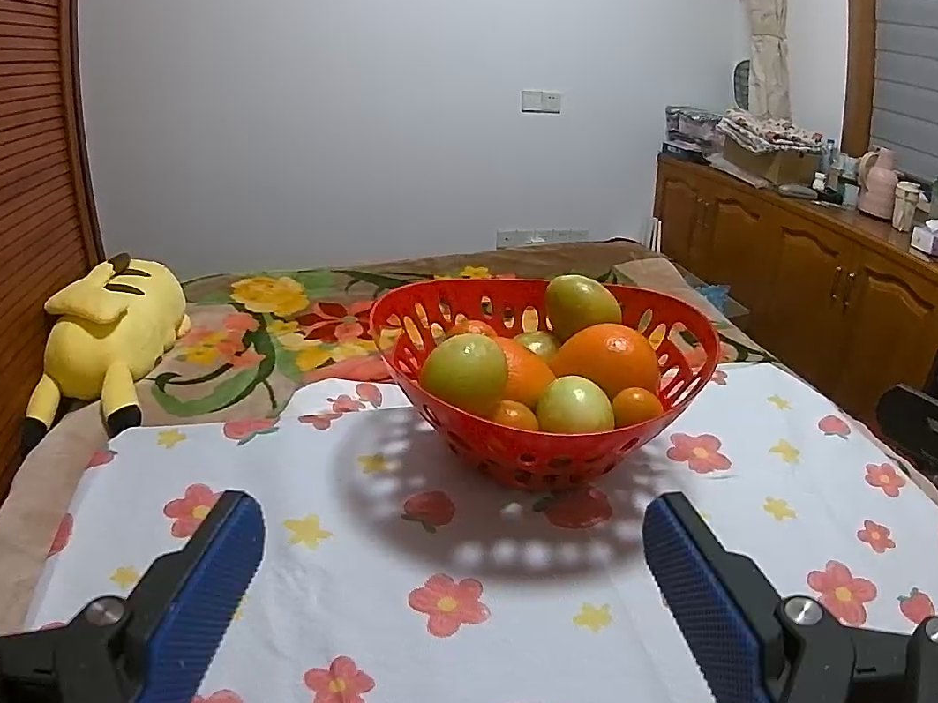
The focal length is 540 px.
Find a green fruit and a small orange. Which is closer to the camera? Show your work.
Green fruit: pixel (574, 403), depth ≈ 32.0 cm
Small orange: pixel (614, 355), depth ≈ 36.2 cm
Depths: 32.0 < 36.2
Closer to the camera: green fruit
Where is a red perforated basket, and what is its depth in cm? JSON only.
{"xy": [521, 459], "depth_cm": 31.4}
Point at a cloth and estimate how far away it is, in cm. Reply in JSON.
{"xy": [438, 634], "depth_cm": 26.4}
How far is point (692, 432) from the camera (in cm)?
42.4
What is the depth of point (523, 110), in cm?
206.2
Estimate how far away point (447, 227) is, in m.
2.246
